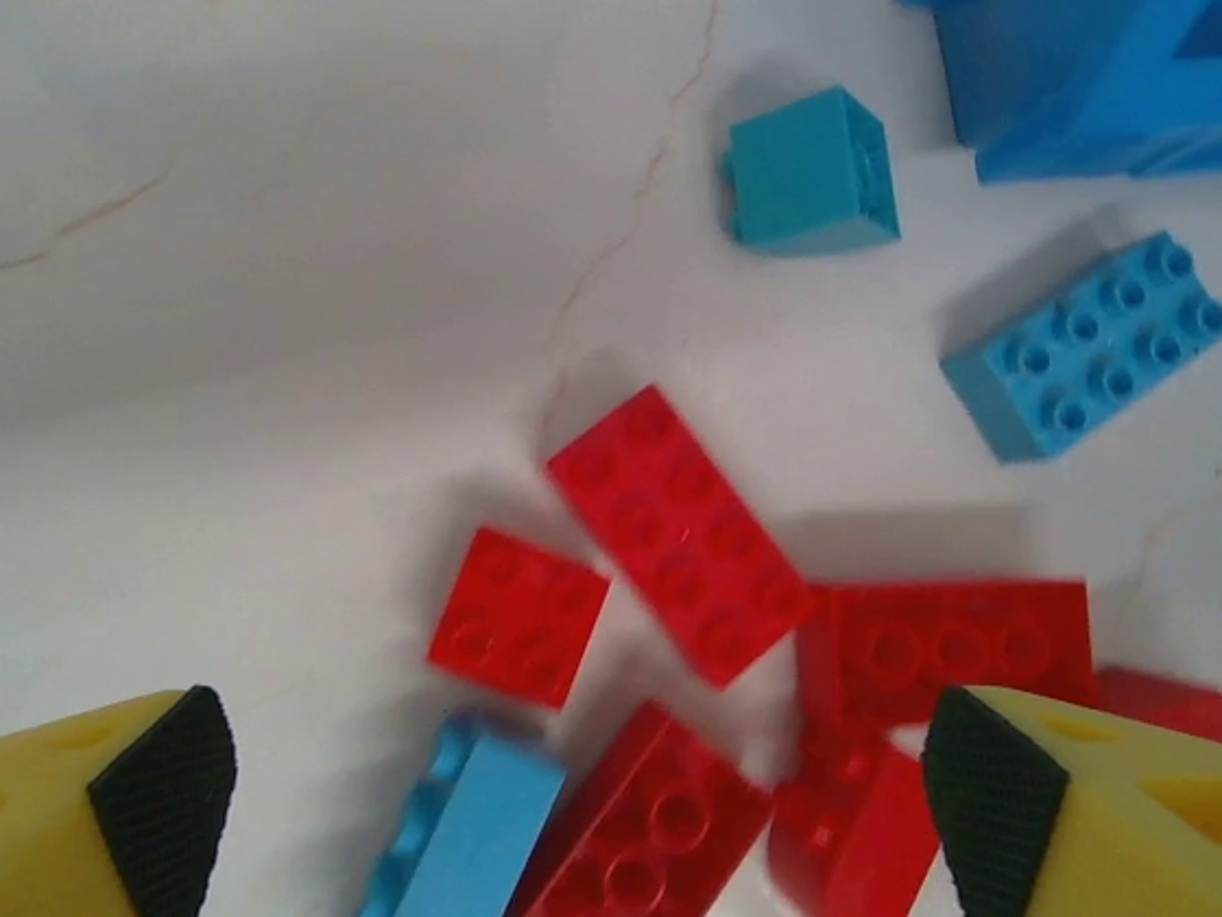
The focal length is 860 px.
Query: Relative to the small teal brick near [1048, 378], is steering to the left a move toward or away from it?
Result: away from
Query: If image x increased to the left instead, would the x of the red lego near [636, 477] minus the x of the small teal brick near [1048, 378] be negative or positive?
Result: positive
